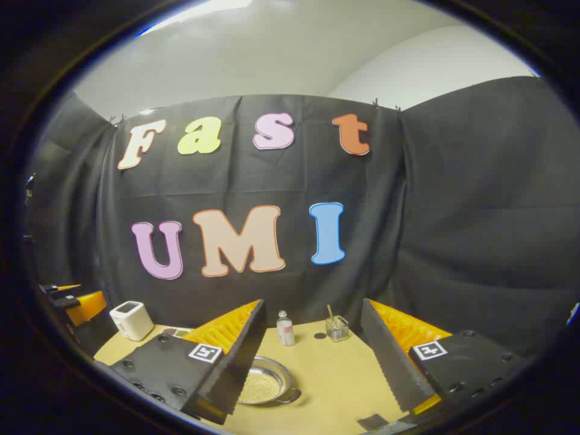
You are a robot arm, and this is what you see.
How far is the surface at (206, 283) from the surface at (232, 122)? I'd say 0.884 m.
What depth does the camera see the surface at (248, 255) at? The depth is 0.811 m.
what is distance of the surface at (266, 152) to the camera Approximately 0.866 m.
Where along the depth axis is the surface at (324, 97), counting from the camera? 0.955 m from the camera.
